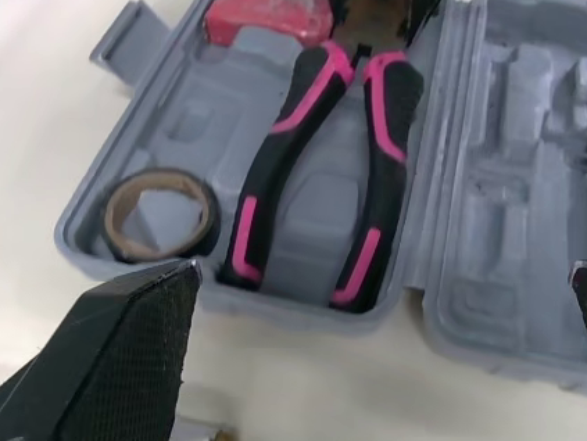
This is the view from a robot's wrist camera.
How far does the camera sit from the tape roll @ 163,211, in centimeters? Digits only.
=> 20.4
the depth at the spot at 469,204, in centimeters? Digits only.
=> 20.2
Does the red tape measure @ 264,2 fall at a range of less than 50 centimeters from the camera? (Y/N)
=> Y.
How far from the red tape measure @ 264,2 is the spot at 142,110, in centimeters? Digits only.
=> 8.1
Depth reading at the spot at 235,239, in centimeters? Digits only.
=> 18.6
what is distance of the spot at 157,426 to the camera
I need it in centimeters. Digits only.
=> 8.1
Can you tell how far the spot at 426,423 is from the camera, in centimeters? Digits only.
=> 16.5
